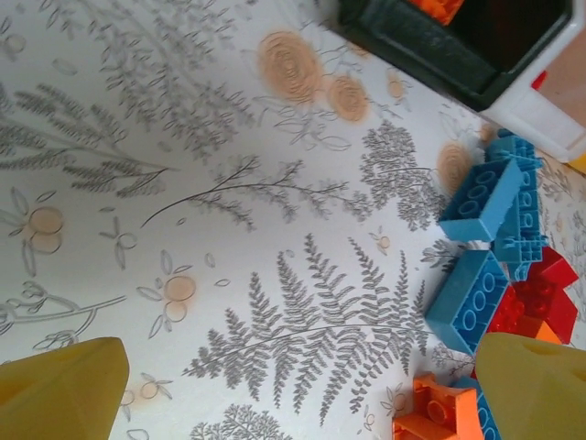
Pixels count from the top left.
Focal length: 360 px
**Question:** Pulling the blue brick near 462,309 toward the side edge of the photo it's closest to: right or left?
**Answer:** right

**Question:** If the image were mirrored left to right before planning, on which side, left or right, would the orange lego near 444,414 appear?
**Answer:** left

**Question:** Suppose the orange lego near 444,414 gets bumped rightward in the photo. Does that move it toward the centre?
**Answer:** no

